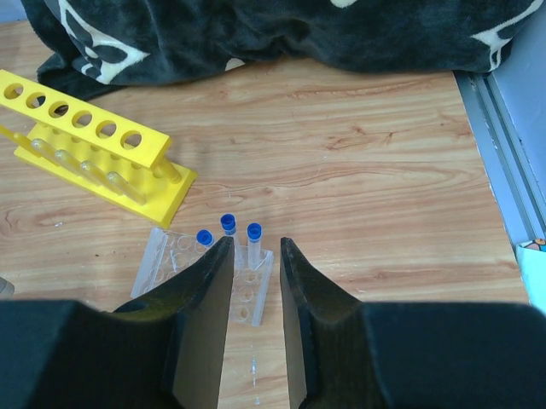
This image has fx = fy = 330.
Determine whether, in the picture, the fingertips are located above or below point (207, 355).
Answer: above
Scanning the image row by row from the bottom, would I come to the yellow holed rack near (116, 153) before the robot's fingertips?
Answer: no
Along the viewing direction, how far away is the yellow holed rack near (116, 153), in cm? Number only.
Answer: 32.6
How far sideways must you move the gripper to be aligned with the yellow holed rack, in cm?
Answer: 14.6 to the left
